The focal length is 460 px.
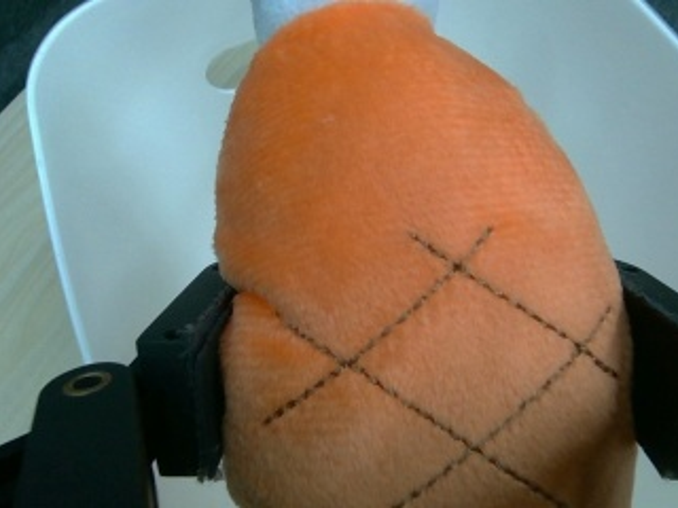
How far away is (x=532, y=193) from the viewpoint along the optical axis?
62 millimetres

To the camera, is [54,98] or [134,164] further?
[134,164]

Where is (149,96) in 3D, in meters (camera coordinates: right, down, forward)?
(-0.072, -0.060, 0.181)

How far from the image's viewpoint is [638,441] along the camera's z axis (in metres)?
0.071

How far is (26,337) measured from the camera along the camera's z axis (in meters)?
0.268

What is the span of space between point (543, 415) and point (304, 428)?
0.033 metres

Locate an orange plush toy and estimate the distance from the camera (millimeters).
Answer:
(405, 276), 60 millimeters

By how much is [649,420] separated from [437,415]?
3.7 centimetres

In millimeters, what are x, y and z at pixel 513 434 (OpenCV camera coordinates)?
(24, 25, 60)

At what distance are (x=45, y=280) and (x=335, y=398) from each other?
0.275 meters

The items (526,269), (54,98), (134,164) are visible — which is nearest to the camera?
(526,269)

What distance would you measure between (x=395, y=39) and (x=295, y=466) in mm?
61

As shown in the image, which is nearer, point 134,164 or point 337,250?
point 337,250

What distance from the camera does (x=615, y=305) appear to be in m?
0.068

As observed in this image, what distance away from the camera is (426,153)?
0.060 meters

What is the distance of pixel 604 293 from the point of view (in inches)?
2.59

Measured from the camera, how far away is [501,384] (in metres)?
0.059

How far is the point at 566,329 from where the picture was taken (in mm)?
61
